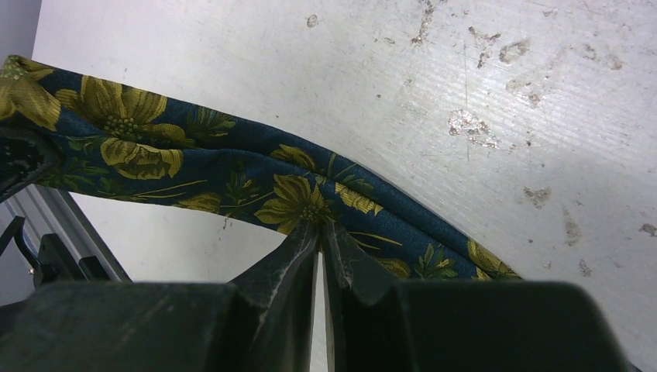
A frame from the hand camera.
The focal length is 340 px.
**Question:** What's the depth to pixel [254, 76] in inches?
**Answer:** 7.9 inches

**Question:** Let me know the depth of pixel [582, 20]. In inches, please.
**Answer:** 4.6 inches

**Question:** Which one is less deep in the scene, pixel [315, 54] or pixel [486, 205]?
**Answer:** Pixel [486, 205]

**Question:** Depth check: which is nearer the camera, pixel [401, 104] or pixel [579, 132]?
**Answer:** Pixel [579, 132]

**Question:** the depth at pixel [429, 103] in inches?
**Answer:** 5.7 inches

**Question:** How far is pixel [582, 20] away from pixel [315, 54] in inches?
**Answer:** 4.5 inches

